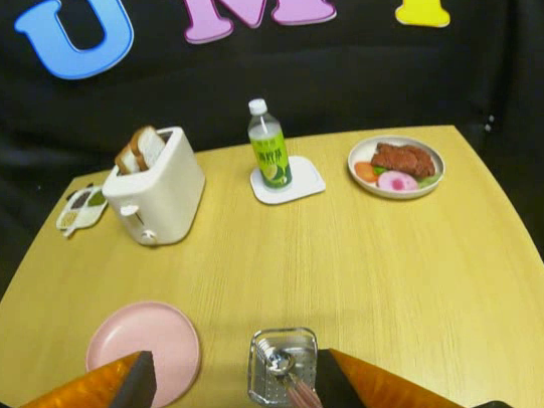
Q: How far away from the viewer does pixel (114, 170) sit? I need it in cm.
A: 58.2 cm from the camera.
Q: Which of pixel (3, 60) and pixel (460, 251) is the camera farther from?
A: Probably pixel (3, 60).
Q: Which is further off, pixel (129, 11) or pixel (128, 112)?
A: I think pixel (128, 112).
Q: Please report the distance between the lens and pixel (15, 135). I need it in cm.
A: Around 80.8 cm.
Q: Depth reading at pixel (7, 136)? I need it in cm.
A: Depth: 80.4 cm.
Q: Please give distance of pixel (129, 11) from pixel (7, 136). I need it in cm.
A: Roughly 63.2 cm in a straight line.
